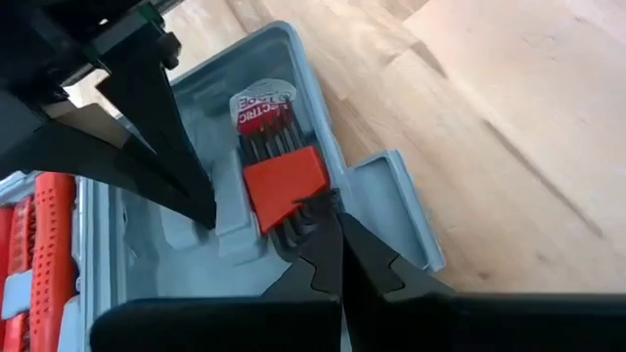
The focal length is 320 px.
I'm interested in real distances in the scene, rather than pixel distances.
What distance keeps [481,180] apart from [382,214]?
0.041m

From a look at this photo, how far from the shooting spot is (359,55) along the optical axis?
148 millimetres

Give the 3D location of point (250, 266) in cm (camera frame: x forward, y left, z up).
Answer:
(13.7, 2.6, -3.9)

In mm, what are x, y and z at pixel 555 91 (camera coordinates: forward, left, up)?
(112, -87, 30)

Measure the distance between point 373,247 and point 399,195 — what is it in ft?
0.103

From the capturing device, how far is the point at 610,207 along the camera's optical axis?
98mm

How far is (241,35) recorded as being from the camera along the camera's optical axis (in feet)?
0.599

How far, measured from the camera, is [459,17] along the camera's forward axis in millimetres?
133

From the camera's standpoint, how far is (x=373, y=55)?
5.71 inches

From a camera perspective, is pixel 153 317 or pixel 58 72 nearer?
pixel 153 317

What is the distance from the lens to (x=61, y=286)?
0.161m

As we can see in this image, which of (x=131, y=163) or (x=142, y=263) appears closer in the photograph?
(x=131, y=163)

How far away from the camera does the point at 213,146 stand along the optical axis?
157 millimetres

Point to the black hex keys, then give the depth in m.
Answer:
[304,217], 0.124 m

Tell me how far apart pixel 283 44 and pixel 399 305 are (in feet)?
0.421

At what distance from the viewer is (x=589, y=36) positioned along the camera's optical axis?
0.368 feet

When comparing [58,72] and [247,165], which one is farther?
[247,165]

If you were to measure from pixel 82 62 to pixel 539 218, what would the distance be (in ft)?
0.515
